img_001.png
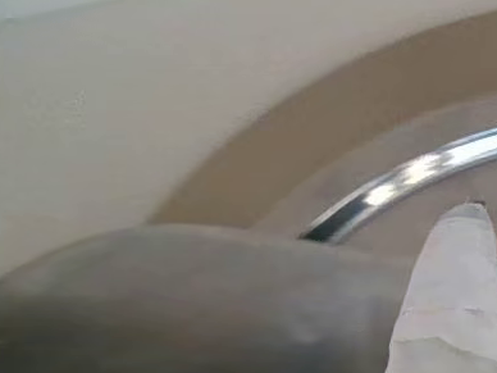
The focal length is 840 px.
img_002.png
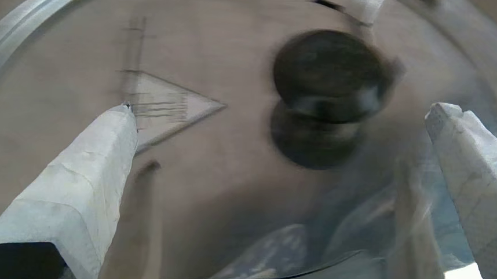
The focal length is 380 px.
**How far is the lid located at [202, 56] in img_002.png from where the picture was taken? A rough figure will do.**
0.17 m

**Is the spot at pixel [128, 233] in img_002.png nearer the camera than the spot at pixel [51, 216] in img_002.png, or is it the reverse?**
the spot at pixel [51, 216] in img_002.png

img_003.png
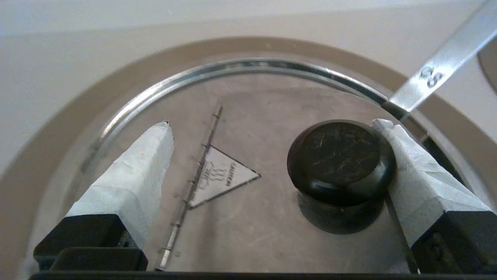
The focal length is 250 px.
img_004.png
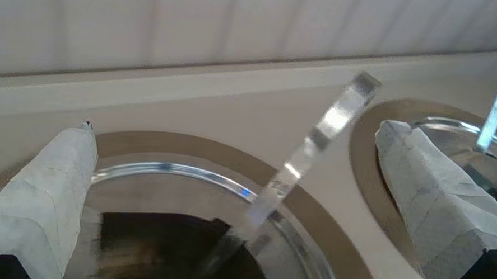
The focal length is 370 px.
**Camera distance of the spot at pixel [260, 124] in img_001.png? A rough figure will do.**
0.26 m

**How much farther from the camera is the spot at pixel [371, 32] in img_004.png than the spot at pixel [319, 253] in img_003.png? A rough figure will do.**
0.34 m

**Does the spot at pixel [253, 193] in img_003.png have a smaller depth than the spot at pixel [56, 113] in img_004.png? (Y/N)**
Y

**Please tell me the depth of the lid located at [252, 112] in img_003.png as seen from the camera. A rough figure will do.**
0.19 m

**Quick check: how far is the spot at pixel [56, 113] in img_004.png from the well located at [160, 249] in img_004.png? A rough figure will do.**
0.16 m

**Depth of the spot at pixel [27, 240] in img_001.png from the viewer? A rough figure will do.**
0.28 m

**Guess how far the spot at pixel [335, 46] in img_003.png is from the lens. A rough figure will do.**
0.24 m

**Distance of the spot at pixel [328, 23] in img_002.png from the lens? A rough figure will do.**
0.18 m

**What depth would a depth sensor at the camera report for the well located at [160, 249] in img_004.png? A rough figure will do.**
0.26 m

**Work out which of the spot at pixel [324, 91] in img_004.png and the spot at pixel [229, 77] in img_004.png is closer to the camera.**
the spot at pixel [229, 77] in img_004.png

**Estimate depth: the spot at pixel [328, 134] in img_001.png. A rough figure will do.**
0.25 m

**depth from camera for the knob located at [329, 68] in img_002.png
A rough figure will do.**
0.13 m

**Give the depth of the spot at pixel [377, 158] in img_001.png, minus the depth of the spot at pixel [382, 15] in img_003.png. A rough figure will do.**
-0.04 m

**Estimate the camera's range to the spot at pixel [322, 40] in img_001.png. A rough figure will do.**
0.27 m

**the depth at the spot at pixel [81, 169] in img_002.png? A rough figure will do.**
0.10 m

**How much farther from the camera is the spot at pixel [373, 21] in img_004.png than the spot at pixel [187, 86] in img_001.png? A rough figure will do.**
0.18 m

